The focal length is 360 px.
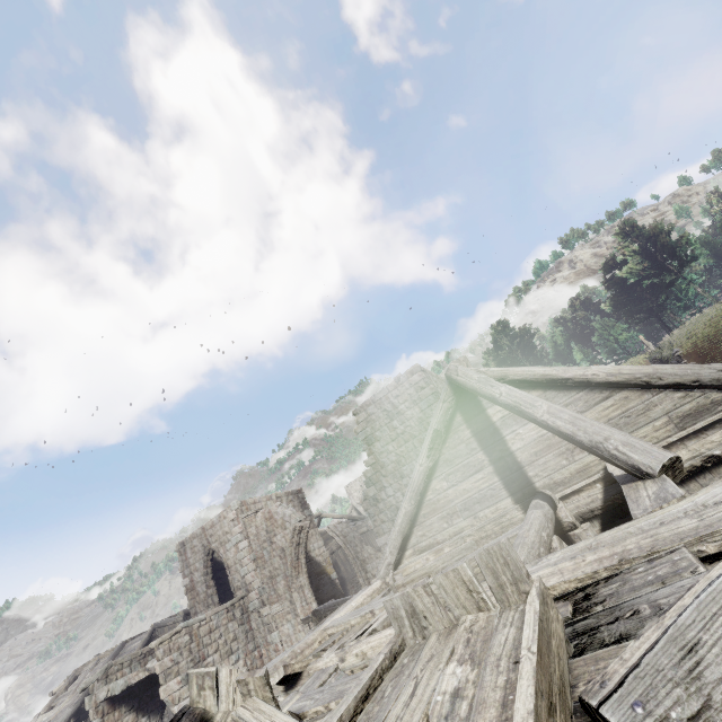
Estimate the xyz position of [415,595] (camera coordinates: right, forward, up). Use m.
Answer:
(0.32, 2.08, -1.35)

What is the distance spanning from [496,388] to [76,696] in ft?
107

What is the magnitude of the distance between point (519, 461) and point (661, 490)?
161 inches

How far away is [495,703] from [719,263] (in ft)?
234

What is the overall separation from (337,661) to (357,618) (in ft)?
7.48

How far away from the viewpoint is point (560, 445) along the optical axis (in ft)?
24.3

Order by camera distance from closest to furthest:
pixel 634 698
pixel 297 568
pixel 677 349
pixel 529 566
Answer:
pixel 634 698, pixel 529 566, pixel 297 568, pixel 677 349

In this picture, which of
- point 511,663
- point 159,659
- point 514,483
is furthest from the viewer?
point 159,659

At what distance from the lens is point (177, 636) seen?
15.8 metres

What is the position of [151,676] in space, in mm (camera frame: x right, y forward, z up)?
(-9737, 16797, -14671)

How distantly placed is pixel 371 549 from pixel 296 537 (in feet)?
14.0

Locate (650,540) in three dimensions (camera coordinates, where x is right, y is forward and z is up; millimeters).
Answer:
(1916, 2391, -1192)

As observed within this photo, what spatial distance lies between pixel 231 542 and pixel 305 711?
20.2 metres

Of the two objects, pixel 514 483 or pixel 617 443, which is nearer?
pixel 617 443

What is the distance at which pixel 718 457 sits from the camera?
6.21 metres

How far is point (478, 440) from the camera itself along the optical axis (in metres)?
8.25

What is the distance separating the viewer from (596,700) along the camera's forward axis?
1.19 metres

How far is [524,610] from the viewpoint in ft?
5.78

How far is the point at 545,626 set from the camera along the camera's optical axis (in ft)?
4.93

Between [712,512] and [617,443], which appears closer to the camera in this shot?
[712,512]

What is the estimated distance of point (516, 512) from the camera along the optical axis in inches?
297

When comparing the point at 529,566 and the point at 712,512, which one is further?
the point at 529,566

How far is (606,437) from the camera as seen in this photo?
478 cm
